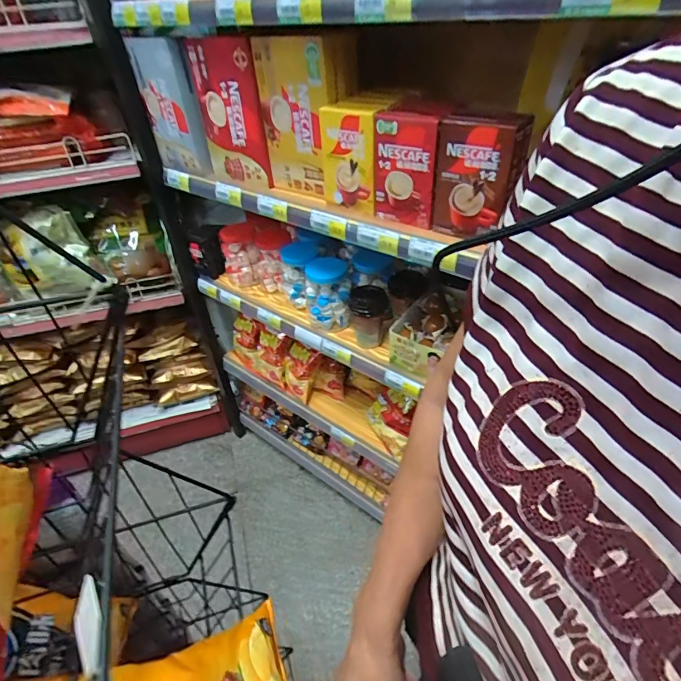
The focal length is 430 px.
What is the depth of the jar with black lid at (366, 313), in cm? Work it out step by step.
Endpoints: (369, 284), (369, 348)
True size ≈ 13.4 cm
Apparent size = 348 - 284 = 64 px
Depth = focal length * true size / apparent size = 430 * 13.4 / 64 = 90.0 cm
